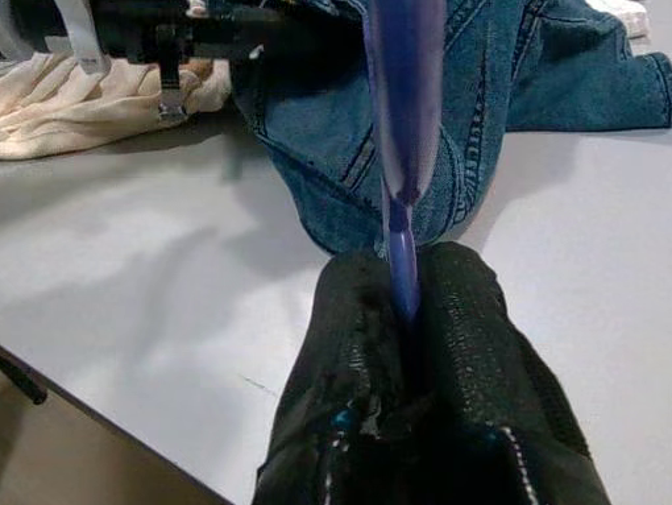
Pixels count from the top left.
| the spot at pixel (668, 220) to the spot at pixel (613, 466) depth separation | 84mm |
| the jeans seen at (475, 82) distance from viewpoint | 258mm |
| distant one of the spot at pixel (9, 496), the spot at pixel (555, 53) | the spot at pixel (9, 496) |
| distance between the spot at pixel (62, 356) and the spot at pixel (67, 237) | 78mm |
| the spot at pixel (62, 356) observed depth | 232mm |
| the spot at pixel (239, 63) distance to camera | 295mm |
